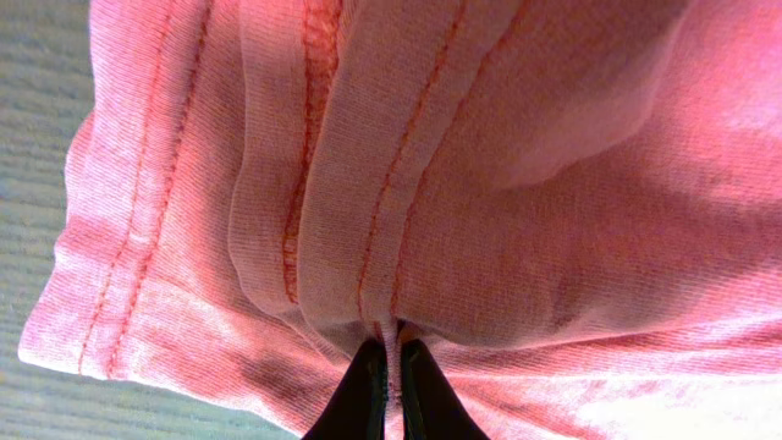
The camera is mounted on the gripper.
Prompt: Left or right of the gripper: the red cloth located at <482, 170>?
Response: right

